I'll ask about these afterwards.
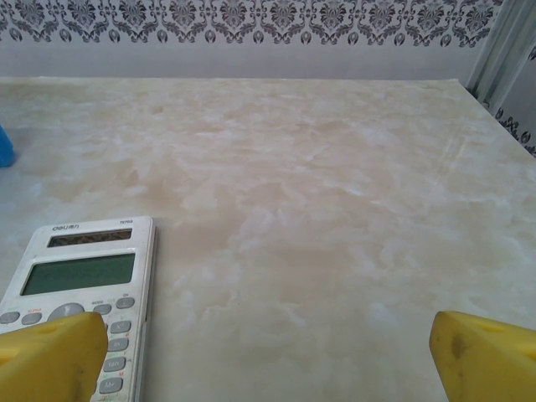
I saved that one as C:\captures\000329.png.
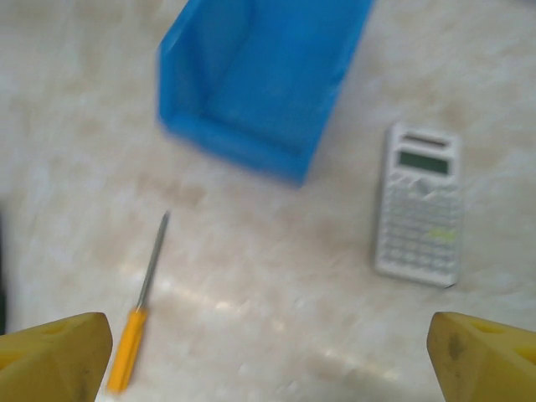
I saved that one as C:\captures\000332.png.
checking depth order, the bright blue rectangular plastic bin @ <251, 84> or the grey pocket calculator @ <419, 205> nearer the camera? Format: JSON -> {"result": "grey pocket calculator"}
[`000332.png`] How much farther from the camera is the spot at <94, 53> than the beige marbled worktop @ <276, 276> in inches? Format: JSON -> {"result_in": 3.1}
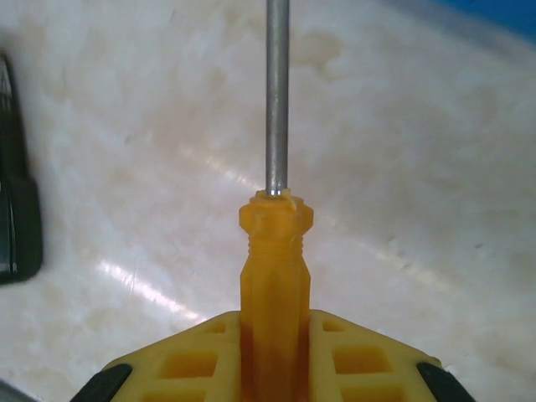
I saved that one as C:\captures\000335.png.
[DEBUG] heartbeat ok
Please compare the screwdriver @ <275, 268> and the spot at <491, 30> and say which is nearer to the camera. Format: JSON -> {"result": "screwdriver @ <275, 268>"}
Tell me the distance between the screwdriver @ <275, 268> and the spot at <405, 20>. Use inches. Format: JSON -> {"result_in": 7.5}
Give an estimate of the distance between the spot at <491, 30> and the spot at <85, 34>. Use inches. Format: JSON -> {"result_in": 9.8}
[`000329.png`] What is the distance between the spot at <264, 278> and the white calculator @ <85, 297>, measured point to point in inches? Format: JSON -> {"result_in": 4.0}
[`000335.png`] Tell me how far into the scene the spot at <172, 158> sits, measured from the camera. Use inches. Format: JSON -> {"result_in": 8.1}
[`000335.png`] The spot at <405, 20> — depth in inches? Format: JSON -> {"result_in": 7.6}
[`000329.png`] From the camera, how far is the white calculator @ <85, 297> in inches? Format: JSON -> {"result_in": 7.1}
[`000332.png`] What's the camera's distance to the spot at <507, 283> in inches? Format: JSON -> {"result_in": 12.9}
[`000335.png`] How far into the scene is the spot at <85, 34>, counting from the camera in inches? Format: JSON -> {"result_in": 8.2}
